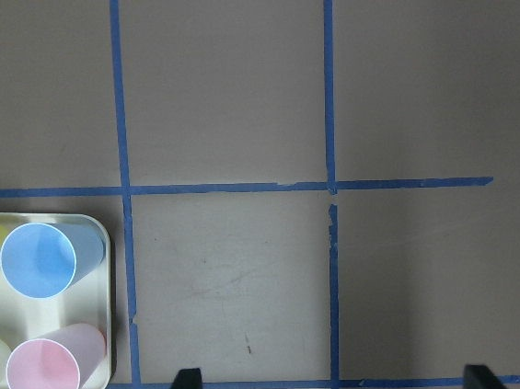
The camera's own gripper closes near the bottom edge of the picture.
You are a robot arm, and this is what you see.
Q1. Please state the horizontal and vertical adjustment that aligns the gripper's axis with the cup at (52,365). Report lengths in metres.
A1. left 0.292 m, down 0.140 m

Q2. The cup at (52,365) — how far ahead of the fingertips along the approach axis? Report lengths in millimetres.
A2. ~304 mm

